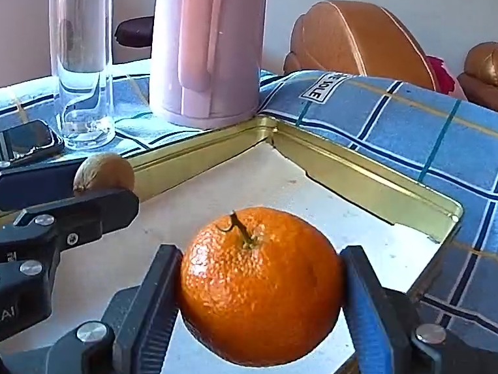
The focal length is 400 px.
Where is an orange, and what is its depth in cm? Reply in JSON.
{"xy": [262, 280], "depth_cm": 9.3}
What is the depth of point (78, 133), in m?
0.377
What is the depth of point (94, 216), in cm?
14.5
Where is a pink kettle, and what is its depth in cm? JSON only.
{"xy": [207, 38], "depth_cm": 36.0}
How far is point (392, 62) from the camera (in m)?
1.228
